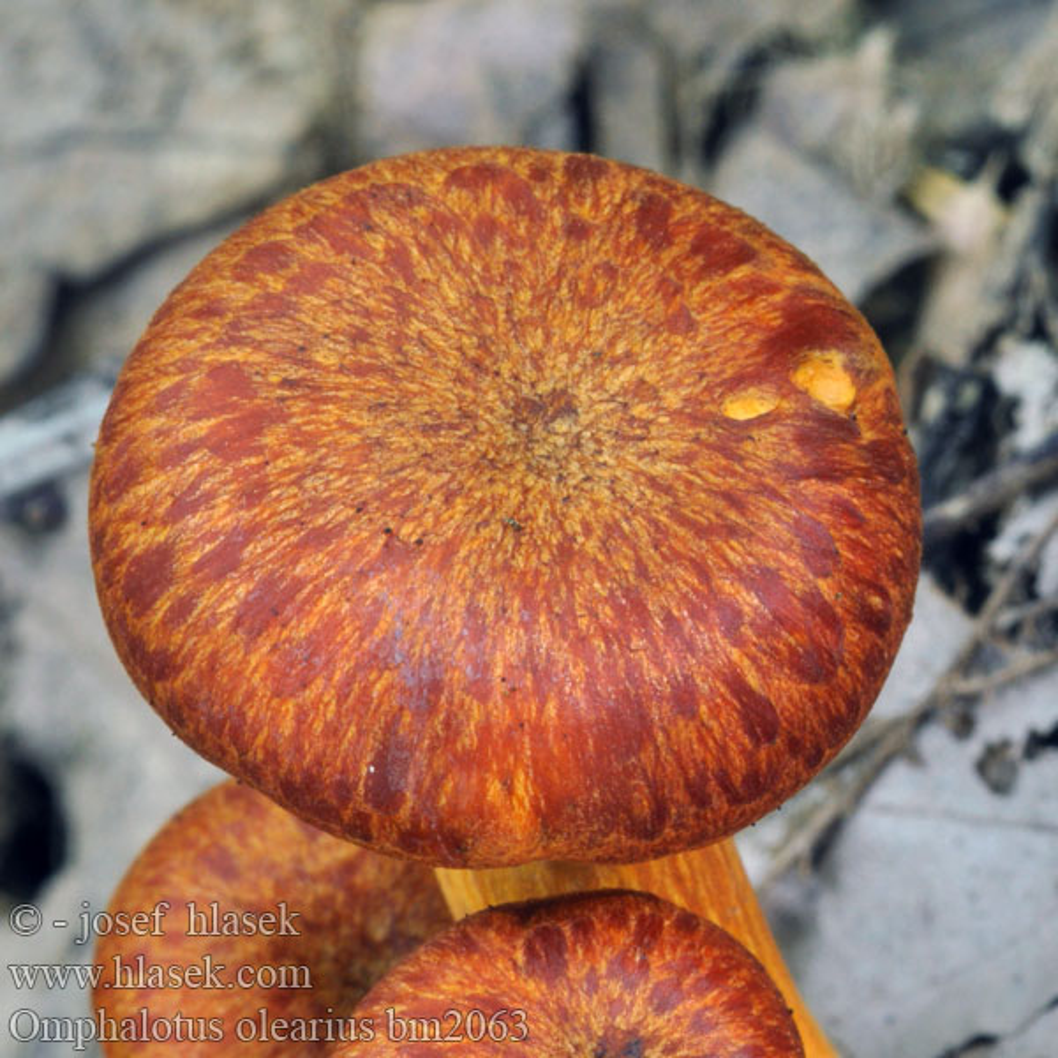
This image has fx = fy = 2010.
<question>I need the actual distance from the smaller mushroom cap near x=253, y=933 to the mushroom near x=514, y=522, not the on-screen one.</question>
<answer>6.6 centimeters.</answer>
<question>farther from camera: the mushroom near x=514, y=522 or the smaller mushroom cap near x=253, y=933?</question>
<answer>The smaller mushroom cap.</answer>
<question>I'm curious how wide the mushroom near x=514, y=522 is.</question>
<answer>6.5 centimeters.</answer>
<question>Grasp planning: width of the smaller mushroom cap near x=253, y=933?</question>
<answer>3.6 centimeters.</answer>
